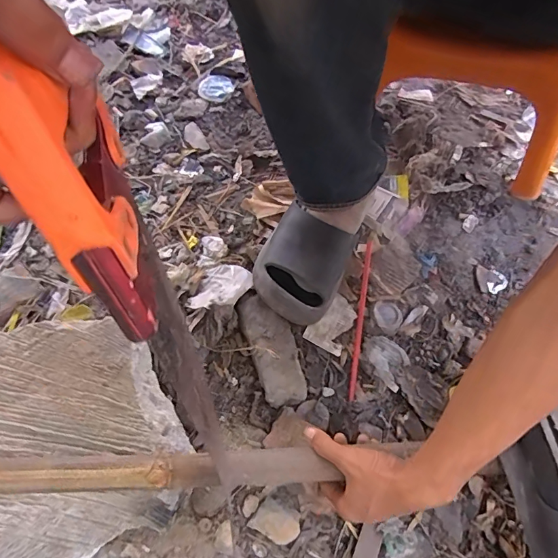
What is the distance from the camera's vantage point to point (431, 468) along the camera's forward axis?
1.234ft

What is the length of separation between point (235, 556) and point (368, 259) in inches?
16.48

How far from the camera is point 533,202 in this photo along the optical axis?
639 millimetres

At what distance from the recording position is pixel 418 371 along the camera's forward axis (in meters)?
0.57

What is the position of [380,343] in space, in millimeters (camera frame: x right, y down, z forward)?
(141, 90, 587)

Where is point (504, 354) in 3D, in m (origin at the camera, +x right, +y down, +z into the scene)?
(0.182, 0.061, 0.341)

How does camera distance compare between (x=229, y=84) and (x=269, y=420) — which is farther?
(x=229, y=84)

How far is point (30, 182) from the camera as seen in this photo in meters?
0.17

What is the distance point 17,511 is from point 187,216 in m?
0.45

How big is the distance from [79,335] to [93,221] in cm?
38.2

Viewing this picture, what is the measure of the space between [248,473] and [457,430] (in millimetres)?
223

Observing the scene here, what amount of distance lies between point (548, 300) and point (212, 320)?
404 mm

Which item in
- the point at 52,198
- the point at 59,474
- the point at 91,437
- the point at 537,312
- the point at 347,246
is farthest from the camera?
the point at 347,246

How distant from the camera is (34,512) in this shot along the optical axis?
0.48m

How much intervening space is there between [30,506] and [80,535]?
2.77 inches

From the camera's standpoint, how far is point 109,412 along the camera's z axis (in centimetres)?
50.2

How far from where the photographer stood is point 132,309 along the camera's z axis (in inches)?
9.07

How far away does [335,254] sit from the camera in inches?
22.60

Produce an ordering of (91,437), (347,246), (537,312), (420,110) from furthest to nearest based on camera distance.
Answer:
(420,110)
(347,246)
(91,437)
(537,312)

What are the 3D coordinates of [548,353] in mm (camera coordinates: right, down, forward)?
(202, 56, 317)

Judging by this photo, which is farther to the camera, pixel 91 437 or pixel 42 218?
pixel 91 437

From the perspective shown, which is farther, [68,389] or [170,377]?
[170,377]

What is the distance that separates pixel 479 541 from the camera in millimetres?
495
